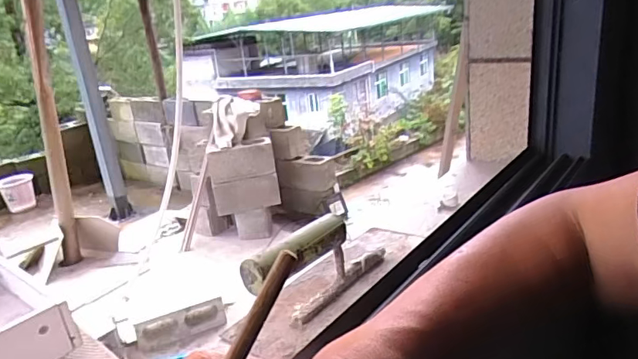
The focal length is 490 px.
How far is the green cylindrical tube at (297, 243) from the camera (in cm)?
43.1
